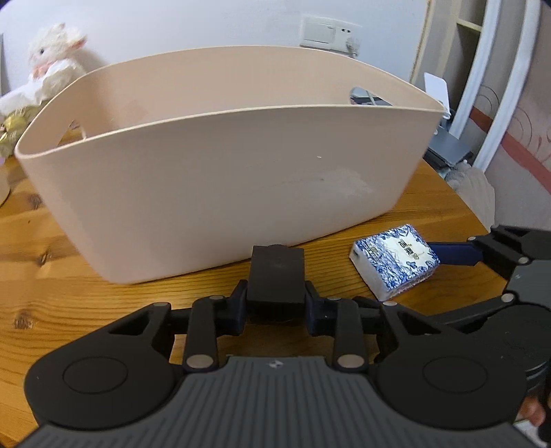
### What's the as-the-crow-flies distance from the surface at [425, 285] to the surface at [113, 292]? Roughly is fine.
24cm.

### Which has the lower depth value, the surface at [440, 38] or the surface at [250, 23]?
The surface at [250, 23].

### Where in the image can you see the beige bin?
[220, 165]

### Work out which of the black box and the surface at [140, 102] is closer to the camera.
The black box.

